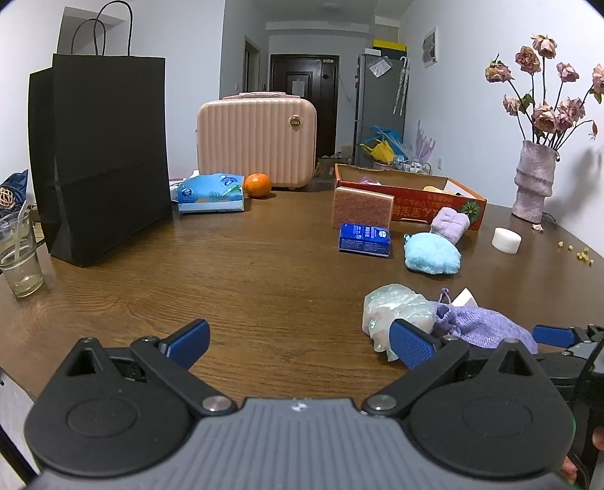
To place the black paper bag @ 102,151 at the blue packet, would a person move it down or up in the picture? down
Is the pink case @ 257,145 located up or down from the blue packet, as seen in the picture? up
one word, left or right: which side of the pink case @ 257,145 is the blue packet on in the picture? right
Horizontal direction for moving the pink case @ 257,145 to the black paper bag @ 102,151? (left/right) left
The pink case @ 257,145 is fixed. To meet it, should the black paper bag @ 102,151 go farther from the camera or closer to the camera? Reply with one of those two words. farther
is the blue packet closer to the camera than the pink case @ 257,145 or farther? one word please closer
